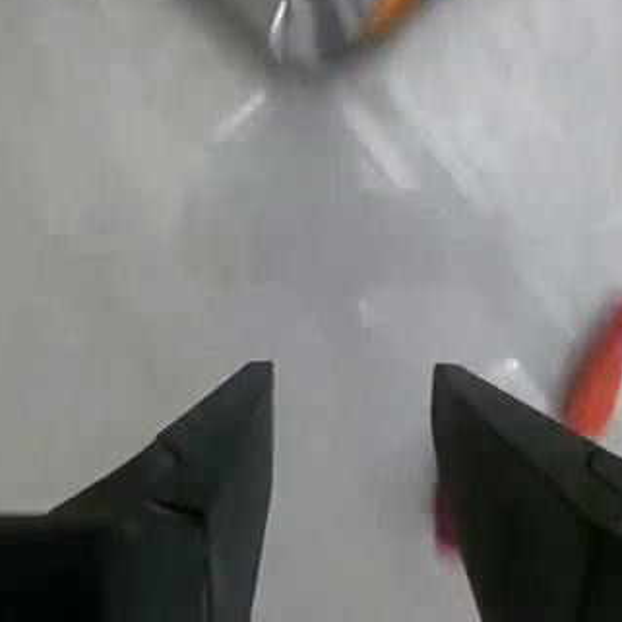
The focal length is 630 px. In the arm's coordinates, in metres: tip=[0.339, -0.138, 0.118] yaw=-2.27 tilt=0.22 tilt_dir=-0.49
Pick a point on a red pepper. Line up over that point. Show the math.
Red pepper: pixel (599, 369)
Spot straight below the gripper: (342, 277)
Gap right in the image ≈ 0.094 m
Gap up in the image ≈ -0.033 m
Image right, in the arm's axes = (cos(yaw), sin(yaw)) = (cos(-2.27), sin(-2.27)) = (-0.644, -0.765)
Image up, in the arm's axes = (-sin(yaw), cos(yaw)) = (0.765, -0.644)
Move = gap right × image right + gap up × image up = 0.094 × (-0.644, -0.765) + (-0.033) × (0.765, -0.644) = (-0.086, -0.051) m
Goal = tip + move = (0.339, -0.138) + (-0.086, -0.051) = (0.253, -0.189) m
Length of the move = √((-0.086)² + (-0.051)²) = 0.100 m
Lined up before moving (within 0.02 m)? 0.100 ≥ 0.02, so no
